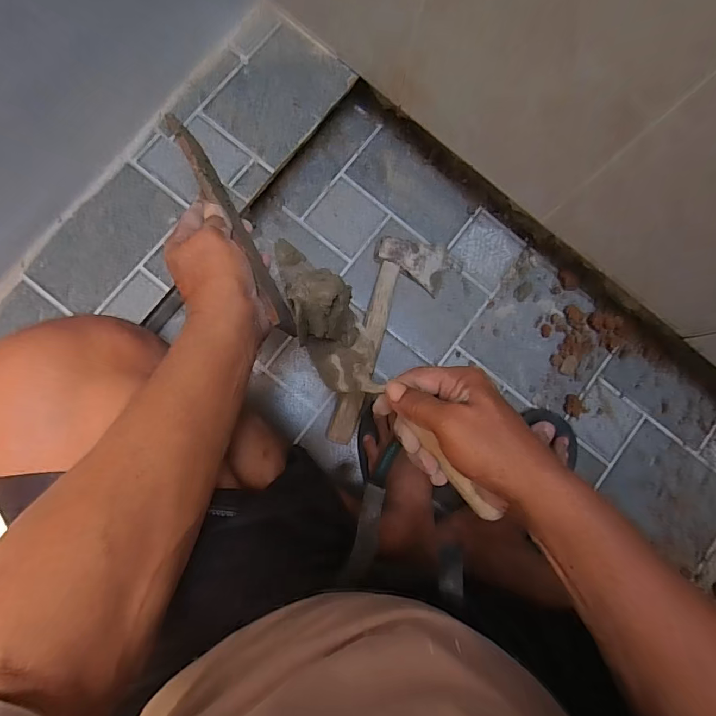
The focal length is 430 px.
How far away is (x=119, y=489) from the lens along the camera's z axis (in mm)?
250

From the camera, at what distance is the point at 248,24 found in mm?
607

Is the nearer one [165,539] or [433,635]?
[165,539]

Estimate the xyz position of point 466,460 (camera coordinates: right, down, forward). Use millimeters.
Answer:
(75, 71, 301)

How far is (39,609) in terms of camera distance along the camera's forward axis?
0.697 ft

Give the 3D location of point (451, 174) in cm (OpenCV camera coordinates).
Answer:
(14.5, -28.5, 67.4)

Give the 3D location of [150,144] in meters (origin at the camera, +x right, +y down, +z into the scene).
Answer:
(-0.278, -0.286, 0.583)

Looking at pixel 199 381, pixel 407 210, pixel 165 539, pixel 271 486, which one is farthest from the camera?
pixel 407 210

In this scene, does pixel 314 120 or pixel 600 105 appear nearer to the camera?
pixel 600 105

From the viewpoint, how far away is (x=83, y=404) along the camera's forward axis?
0.32 meters

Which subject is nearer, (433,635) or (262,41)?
(433,635)

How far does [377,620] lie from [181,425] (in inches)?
7.75

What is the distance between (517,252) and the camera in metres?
0.67

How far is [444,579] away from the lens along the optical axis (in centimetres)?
40.4

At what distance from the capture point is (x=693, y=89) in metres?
0.34

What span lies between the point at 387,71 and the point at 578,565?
0.60m

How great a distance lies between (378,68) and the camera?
0.58 m

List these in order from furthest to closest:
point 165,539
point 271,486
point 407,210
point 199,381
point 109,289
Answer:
point 407,210
point 109,289
point 271,486
point 199,381
point 165,539

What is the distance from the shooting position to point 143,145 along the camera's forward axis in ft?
1.91

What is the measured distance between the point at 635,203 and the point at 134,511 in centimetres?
56.6

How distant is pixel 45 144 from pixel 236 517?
18.60 inches

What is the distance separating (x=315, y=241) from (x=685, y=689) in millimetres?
599

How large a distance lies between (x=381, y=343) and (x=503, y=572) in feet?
1.06
